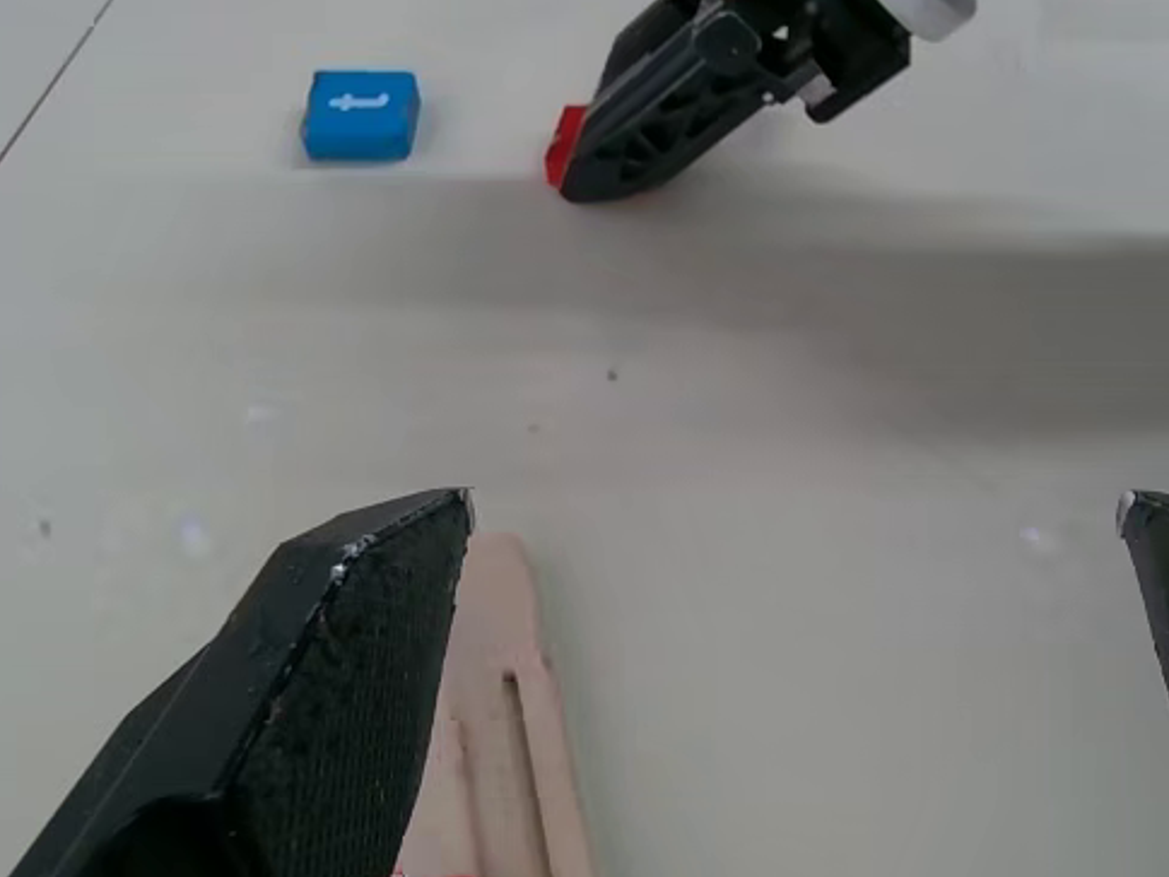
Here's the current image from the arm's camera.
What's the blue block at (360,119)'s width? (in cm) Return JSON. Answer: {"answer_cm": 3}
